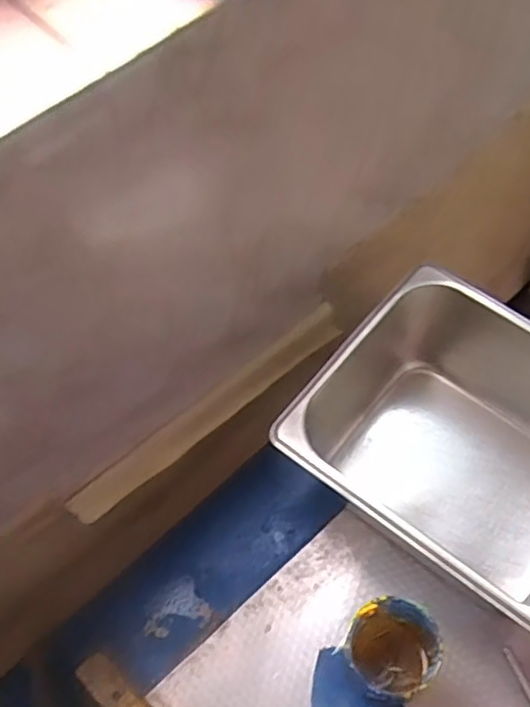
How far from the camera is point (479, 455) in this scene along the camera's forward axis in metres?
0.69

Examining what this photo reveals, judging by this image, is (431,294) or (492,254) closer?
(431,294)

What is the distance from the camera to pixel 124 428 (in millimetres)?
613

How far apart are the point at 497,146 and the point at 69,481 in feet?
2.24

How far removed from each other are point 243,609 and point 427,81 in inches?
22.97

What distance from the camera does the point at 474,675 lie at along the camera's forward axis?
1.898 feet

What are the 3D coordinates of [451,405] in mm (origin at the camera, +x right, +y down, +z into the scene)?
(227, 64, 731)

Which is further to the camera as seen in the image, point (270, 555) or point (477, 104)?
point (477, 104)

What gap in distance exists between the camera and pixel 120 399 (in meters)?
0.59

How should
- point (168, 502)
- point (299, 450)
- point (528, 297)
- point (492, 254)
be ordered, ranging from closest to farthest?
1. point (299, 450)
2. point (168, 502)
3. point (492, 254)
4. point (528, 297)

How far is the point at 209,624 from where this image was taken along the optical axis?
631 mm

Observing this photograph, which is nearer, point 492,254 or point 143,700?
point 143,700

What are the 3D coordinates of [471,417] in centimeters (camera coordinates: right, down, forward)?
(24.9, 7.7, 71.9)

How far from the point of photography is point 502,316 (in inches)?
24.55

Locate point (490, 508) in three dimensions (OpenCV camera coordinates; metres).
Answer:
(0.255, 0.174, 0.658)

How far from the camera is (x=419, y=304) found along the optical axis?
67.2 cm

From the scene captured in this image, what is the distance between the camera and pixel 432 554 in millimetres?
505

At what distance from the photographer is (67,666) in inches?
24.41

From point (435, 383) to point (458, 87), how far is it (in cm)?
33.0

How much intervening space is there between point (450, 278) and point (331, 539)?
30.9cm

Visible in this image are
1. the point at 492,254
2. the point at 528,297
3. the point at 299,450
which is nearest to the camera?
the point at 299,450

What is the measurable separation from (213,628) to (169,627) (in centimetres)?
4.7

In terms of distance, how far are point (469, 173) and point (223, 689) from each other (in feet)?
2.32
